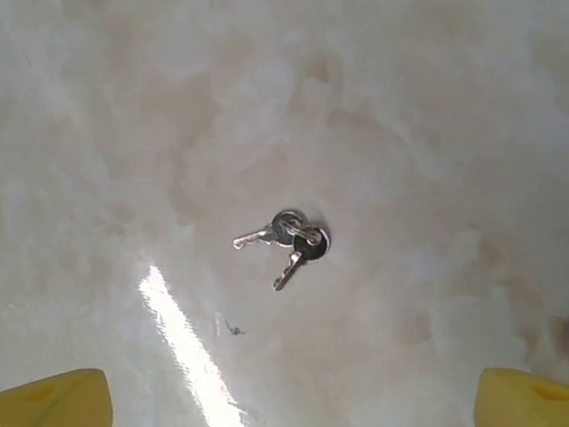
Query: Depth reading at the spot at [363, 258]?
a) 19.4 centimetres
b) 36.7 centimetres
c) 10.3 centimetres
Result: a
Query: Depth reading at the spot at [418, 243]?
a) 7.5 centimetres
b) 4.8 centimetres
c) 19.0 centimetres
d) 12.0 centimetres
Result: c
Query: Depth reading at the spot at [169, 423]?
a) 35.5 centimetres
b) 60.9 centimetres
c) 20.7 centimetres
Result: c
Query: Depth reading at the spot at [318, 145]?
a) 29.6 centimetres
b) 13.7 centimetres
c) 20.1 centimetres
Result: c
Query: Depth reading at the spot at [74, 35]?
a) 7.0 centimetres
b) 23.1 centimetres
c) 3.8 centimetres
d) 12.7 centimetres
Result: b
